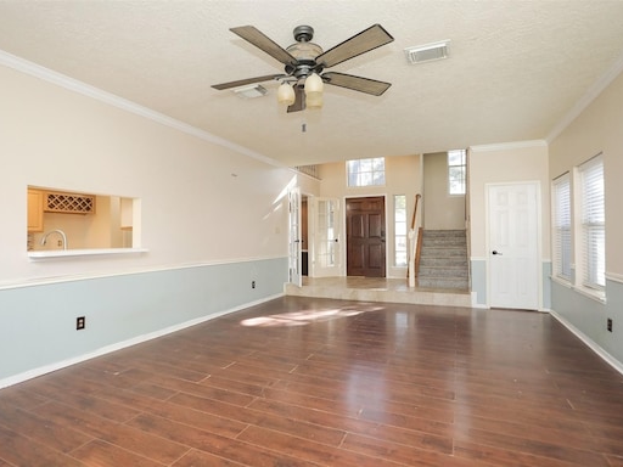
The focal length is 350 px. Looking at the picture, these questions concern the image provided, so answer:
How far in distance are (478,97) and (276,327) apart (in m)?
3.45

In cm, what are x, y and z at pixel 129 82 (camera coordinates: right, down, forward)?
(-168, -140, 317)

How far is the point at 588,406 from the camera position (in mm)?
2512

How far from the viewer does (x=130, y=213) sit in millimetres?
3908

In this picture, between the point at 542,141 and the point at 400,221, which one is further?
the point at 400,221

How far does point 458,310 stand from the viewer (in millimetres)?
5601

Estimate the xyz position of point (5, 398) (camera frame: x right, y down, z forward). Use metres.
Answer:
(-2.22, 1.20, 2.43)

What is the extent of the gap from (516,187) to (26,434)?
20.8 ft

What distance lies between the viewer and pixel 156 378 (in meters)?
2.84

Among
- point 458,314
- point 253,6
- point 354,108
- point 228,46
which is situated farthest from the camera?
point 458,314

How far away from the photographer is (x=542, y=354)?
11.8 ft

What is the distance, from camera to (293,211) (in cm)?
714

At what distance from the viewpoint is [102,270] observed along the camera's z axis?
340 cm

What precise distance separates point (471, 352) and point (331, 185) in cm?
589

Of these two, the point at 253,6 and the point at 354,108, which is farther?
the point at 354,108

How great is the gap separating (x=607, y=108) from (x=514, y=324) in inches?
106

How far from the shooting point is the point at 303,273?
29.0 feet

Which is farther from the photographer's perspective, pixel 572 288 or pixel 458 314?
pixel 458 314

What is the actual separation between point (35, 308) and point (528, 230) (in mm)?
6264

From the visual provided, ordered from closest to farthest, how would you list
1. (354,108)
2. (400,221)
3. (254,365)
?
(254,365) → (354,108) → (400,221)

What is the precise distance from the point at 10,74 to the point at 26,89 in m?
0.14

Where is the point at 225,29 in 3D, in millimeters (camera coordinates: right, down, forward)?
(-603, -1420, 2438)

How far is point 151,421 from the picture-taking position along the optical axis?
217cm
